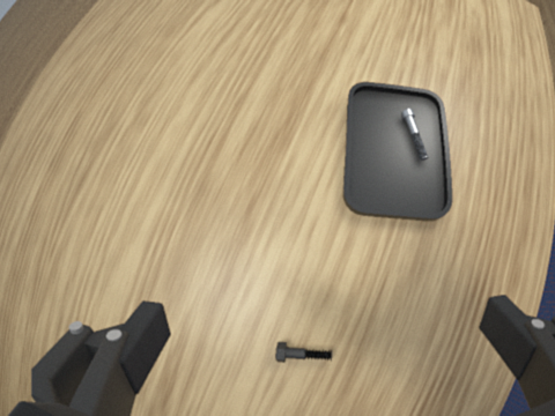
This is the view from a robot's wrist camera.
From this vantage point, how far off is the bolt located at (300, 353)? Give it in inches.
8.4 in
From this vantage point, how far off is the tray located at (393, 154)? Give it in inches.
9.9 in
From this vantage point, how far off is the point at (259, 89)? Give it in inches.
11.5 in
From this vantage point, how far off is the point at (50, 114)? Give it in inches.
13.6 in
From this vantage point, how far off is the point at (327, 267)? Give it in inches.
9.4 in
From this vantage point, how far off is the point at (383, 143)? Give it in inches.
10.0 in
